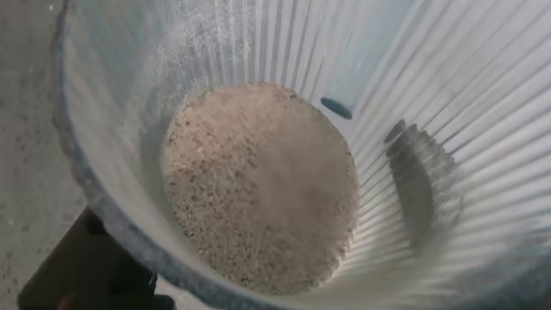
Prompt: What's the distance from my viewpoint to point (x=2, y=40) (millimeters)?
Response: Estimated at 155 mm.

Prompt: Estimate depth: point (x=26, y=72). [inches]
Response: Point (x=26, y=72) sits about 6.5 in away.

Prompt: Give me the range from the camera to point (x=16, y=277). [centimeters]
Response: Close to 17.8 cm.

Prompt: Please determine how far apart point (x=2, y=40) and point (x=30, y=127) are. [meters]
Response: My estimate is 0.044 m.

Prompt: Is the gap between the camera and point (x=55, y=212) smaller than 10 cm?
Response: no

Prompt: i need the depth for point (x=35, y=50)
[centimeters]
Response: The camera is 16.9 cm from point (x=35, y=50).

